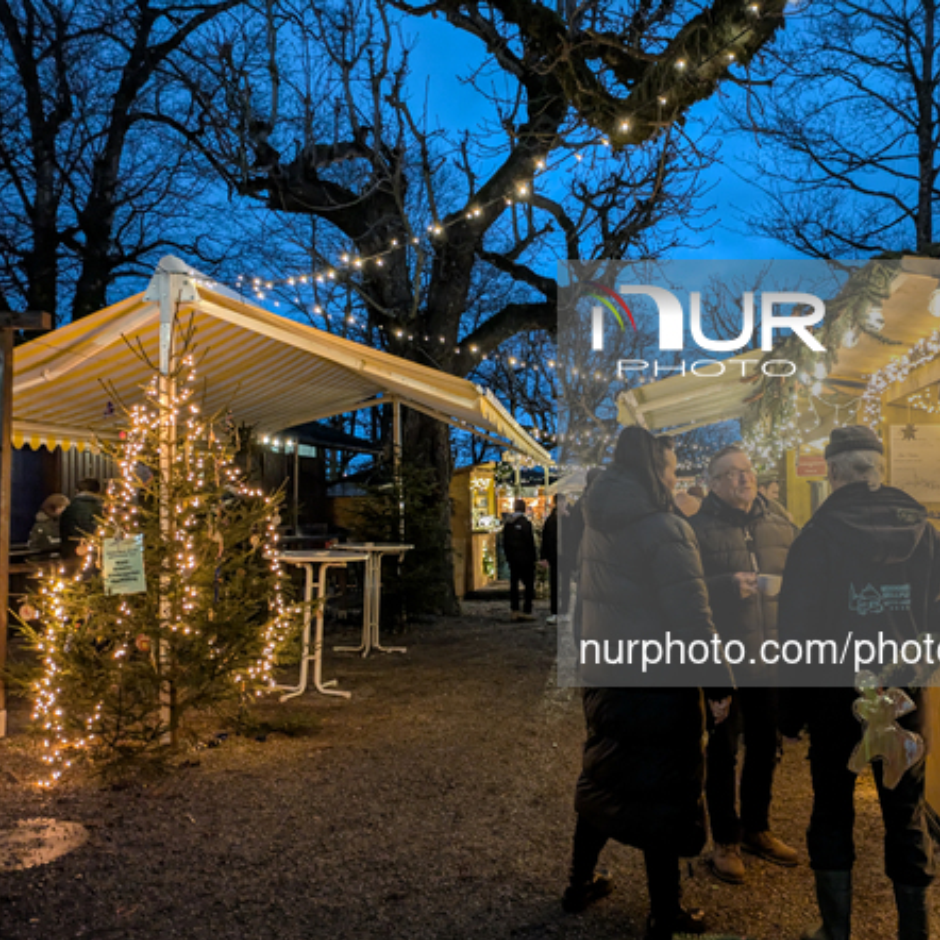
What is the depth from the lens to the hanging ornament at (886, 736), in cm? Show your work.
Edge pixels: (894, 687), (886, 788)
Physical size parallel to the image plane: about 31.6 cm
Size in the image = sqrt((894 - 886)^2 + (788 - 687)^2) = 101 px
Focal length: about 770 px
Depth = focal length * physical size / size in the image = 770 * 31.6 / 101 = 240.9 cm
